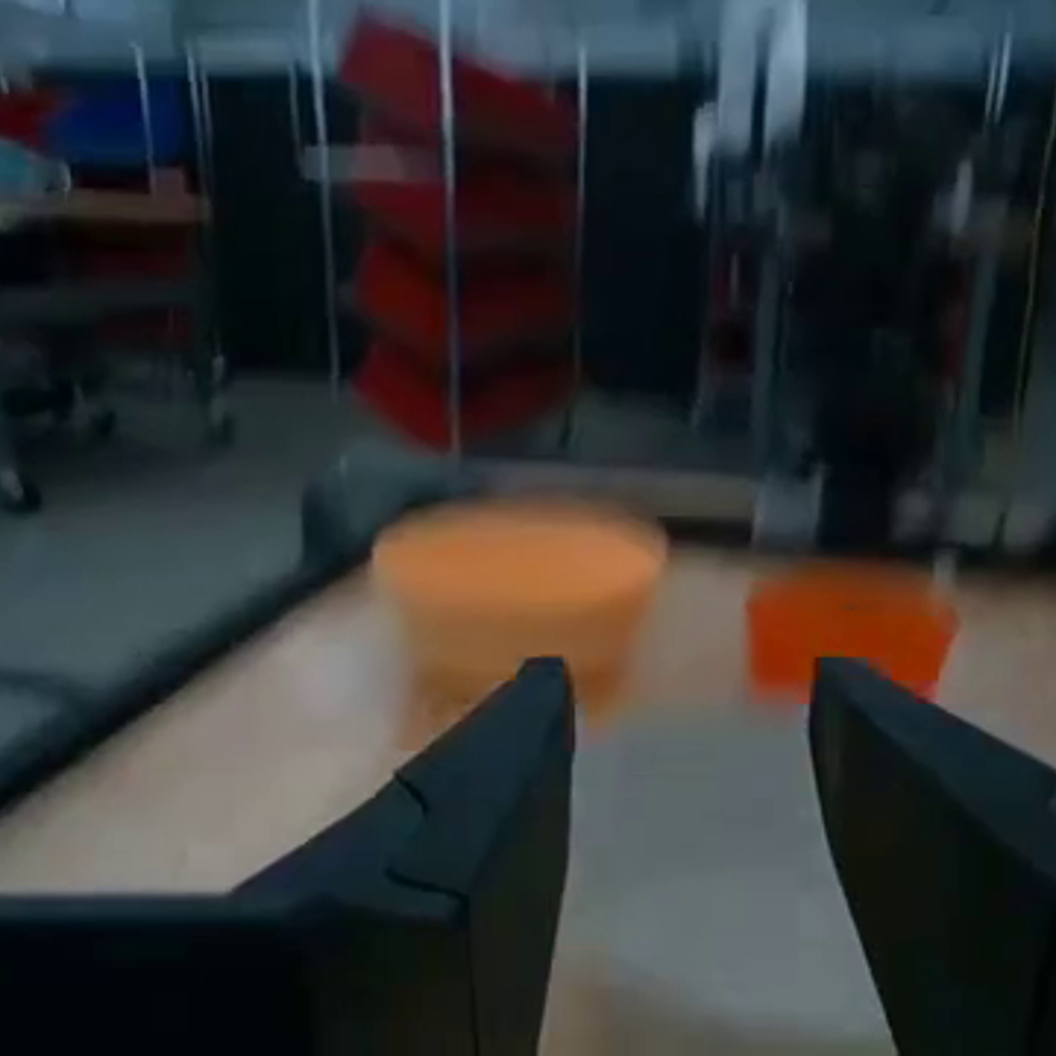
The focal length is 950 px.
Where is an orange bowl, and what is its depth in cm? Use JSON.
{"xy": [514, 576], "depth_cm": 62.0}
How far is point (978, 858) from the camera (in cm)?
6.9
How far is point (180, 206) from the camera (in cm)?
352.3
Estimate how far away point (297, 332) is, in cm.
423.6
